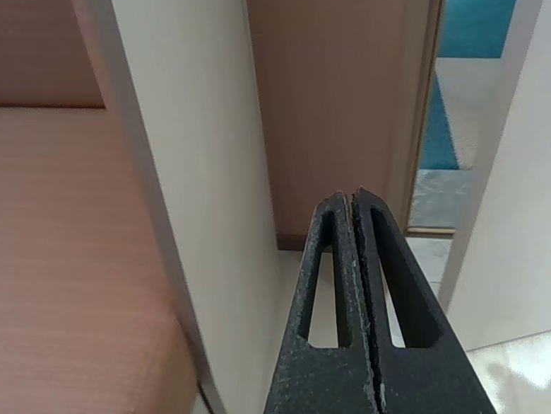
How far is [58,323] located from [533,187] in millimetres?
669

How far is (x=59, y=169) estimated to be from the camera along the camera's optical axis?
758 millimetres

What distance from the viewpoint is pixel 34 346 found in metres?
0.482

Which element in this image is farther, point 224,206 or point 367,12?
point 367,12

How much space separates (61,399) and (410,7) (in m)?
0.756

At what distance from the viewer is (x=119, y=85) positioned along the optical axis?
40.5 centimetres

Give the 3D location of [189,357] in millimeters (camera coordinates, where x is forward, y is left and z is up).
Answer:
(546, 100, -178)

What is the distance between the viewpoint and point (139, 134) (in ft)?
1.393

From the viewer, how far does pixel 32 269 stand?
0.578m

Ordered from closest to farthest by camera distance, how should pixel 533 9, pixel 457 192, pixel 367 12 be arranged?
1. pixel 533 9
2. pixel 367 12
3. pixel 457 192

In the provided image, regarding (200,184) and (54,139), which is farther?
(54,139)

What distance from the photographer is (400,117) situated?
2.969 ft

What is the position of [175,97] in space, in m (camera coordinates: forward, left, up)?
(0.489, 0.102, 0.113)

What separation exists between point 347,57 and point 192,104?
1.351 ft

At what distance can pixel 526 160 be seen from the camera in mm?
644

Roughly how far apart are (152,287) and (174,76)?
0.772 ft

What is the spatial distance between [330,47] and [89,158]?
1.500 ft

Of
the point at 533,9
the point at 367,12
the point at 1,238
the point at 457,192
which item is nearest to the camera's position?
the point at 533,9

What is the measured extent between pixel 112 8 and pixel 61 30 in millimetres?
562

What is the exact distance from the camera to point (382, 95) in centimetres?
88.7

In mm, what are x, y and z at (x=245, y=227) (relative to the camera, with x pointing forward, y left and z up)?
(771, 48, -34)

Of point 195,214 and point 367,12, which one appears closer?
point 195,214

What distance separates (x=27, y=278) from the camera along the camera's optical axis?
56.4cm
